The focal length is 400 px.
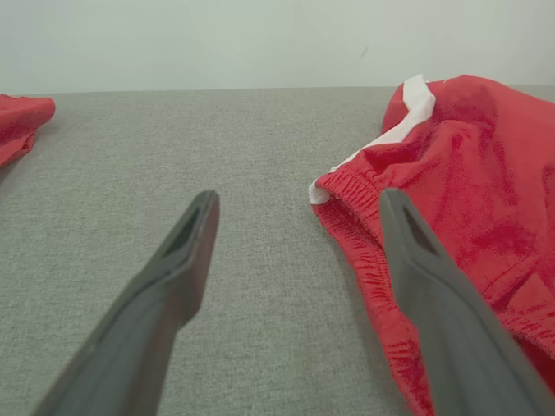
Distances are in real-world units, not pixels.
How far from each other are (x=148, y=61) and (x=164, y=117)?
270mm

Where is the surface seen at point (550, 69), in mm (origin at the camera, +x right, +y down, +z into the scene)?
(495, -252, 688)

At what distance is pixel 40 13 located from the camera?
1.795ft

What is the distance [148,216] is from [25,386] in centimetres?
11.4

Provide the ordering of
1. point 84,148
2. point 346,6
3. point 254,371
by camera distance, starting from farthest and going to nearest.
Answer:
point 346,6
point 84,148
point 254,371

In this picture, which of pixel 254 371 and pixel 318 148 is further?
pixel 318 148

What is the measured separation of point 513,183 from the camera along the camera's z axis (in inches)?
9.11

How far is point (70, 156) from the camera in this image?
12.77 inches

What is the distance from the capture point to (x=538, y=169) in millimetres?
230

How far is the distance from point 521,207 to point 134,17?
55.7 centimetres

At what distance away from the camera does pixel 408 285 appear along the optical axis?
0.296 feet

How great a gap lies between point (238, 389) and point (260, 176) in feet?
0.52

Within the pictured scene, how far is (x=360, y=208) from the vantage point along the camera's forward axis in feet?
0.72

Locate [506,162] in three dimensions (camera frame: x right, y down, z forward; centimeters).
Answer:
(13.9, -2.8, 23.7)

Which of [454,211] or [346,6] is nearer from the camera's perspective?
[454,211]

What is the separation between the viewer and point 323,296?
22.1cm

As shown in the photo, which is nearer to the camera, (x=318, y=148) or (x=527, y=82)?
(x=318, y=148)

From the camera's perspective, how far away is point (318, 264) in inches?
9.33

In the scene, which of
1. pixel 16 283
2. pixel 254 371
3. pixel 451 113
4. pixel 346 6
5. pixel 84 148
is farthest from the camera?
pixel 346 6

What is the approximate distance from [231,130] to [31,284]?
0.658 feet

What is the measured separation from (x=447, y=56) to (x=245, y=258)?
1.937 ft

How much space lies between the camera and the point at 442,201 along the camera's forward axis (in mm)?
242

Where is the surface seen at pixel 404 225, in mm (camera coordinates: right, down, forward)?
(32, 4, 99)
